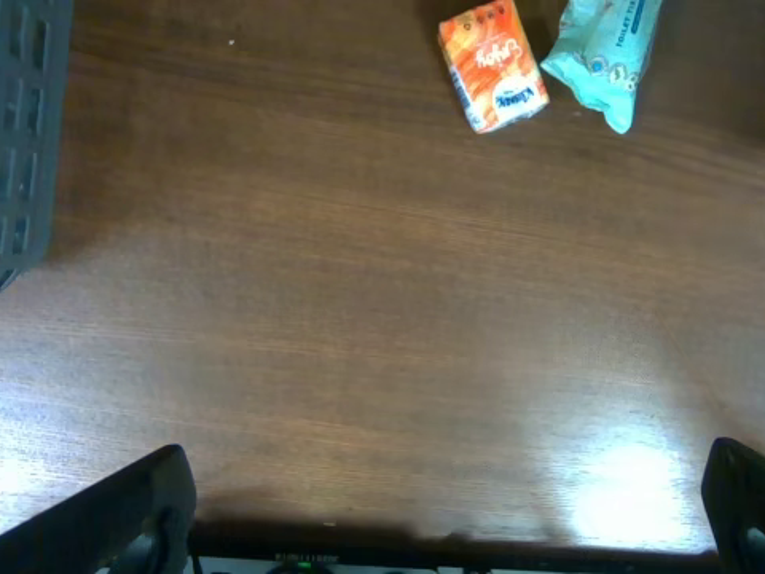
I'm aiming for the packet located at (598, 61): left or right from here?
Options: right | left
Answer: right
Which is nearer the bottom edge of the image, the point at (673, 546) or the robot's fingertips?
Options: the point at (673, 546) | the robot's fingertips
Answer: the point at (673, 546)
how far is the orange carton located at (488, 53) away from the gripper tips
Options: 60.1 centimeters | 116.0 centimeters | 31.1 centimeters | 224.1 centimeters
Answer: 31.1 centimeters
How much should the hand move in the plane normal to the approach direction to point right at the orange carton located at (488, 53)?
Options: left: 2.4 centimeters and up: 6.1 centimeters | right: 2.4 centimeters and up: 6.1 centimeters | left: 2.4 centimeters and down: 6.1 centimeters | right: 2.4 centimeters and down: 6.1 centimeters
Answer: right: 2.4 centimeters and up: 6.1 centimeters
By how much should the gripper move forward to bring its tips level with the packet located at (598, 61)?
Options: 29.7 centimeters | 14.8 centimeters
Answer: 29.7 centimeters
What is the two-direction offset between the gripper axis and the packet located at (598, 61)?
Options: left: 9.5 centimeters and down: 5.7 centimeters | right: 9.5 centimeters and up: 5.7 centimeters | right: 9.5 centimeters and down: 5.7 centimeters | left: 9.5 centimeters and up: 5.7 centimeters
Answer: right: 9.5 centimeters and up: 5.7 centimeters
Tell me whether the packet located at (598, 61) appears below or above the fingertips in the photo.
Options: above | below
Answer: above
